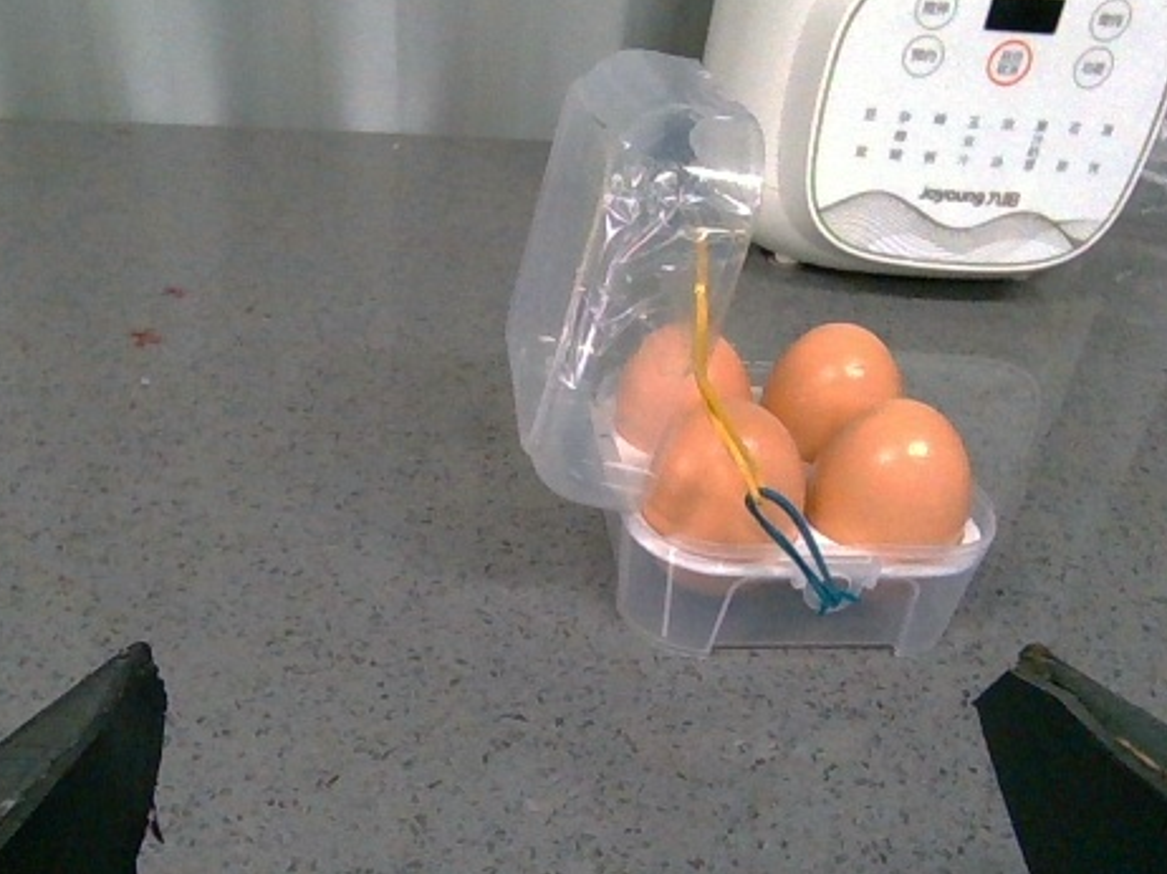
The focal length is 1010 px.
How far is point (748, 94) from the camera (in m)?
0.481
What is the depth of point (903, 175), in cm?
44.9
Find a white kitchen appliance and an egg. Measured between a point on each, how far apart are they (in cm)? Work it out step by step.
White kitchen appliance: at (948, 26), depth ≈ 41.7 cm
Egg: at (892, 481), depth ≈ 24.7 cm
Gap across the image ≈ 21.0 cm
Depth gap = 41.7 − 24.7 = 17.0 cm
Straight-line distance = √(gap across the image² + depth gap²) = √(21.0² + 17.0²) = 27.0 cm
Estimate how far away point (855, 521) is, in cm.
25.1
